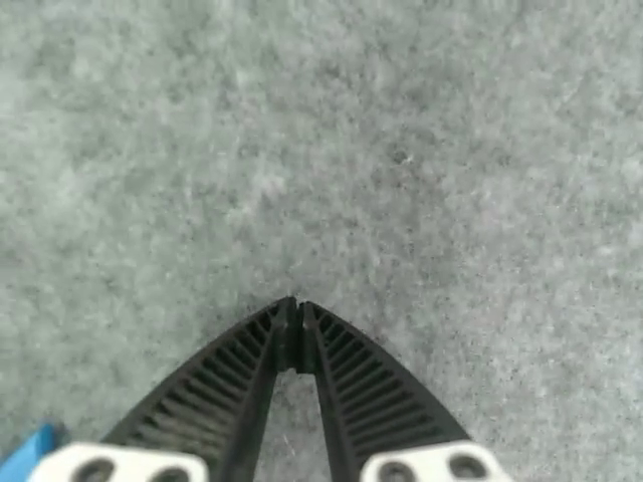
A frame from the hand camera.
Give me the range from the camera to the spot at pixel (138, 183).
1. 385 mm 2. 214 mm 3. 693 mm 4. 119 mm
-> 4
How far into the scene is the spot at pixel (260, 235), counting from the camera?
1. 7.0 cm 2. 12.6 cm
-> 2
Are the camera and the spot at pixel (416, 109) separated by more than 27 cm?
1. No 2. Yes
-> 1
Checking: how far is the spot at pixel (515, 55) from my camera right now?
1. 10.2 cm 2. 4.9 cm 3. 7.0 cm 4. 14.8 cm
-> 4
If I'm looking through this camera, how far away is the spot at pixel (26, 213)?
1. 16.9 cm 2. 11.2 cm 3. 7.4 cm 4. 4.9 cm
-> 2
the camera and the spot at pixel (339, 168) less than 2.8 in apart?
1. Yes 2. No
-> 2
